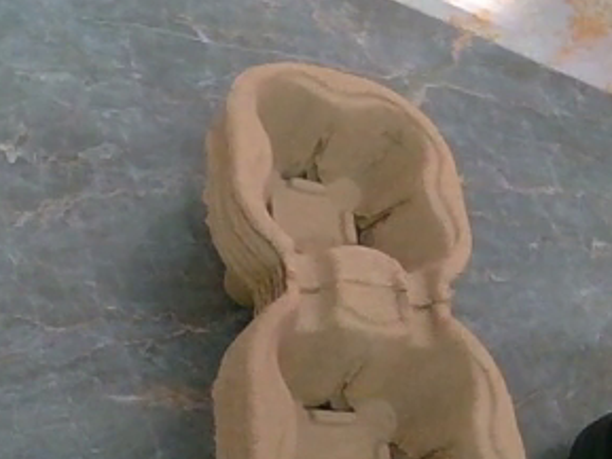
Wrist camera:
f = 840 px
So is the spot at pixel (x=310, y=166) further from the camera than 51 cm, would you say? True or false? False
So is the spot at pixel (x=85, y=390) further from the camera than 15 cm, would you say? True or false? True
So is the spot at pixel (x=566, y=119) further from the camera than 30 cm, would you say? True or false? True
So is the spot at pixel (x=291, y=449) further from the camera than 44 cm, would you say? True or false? False
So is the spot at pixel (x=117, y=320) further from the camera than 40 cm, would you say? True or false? False
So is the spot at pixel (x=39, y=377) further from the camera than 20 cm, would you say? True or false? True
